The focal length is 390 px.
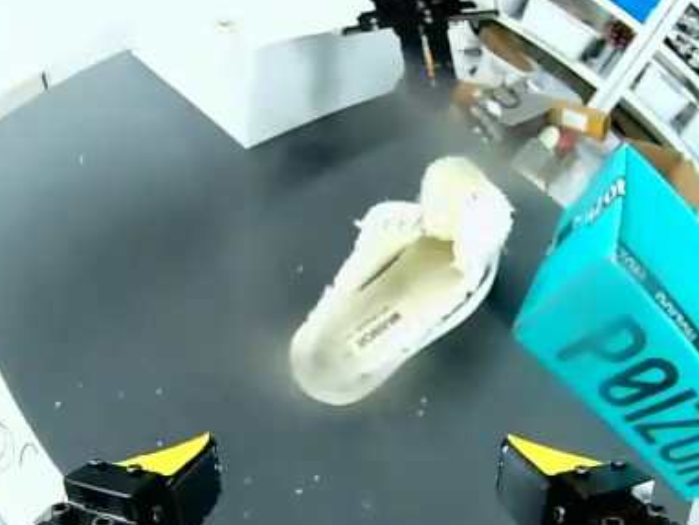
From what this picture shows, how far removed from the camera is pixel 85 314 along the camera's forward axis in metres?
0.295

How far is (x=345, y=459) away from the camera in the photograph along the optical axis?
0.921ft

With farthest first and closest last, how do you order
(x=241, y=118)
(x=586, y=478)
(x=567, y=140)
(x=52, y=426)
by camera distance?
(x=567, y=140)
(x=241, y=118)
(x=52, y=426)
(x=586, y=478)

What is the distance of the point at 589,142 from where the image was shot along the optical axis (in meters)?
1.686

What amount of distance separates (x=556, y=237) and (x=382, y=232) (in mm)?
295

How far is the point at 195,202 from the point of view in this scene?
0.389 metres

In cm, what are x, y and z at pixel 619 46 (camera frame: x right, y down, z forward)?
(141.1, -122.4, 147.2)

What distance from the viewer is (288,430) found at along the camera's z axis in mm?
284

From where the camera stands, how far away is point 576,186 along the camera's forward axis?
1589mm

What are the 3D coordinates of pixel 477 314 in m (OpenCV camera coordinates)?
(0.135, 0.053, 0.389)

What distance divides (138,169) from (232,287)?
20.1 centimetres

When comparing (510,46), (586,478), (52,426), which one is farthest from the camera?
(510,46)

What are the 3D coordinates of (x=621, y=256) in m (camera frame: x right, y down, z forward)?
(0.417, -0.022, 0.494)

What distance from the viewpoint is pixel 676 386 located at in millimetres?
260

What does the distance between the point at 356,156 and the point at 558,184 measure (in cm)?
149.5

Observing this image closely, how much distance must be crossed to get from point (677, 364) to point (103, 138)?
69.2cm

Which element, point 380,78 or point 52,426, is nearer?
point 52,426

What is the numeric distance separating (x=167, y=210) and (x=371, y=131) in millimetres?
292

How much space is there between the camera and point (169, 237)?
359mm

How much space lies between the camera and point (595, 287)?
282 mm

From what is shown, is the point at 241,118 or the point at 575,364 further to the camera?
the point at 241,118

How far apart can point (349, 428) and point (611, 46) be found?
7.505 ft

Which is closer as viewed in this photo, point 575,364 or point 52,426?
point 52,426
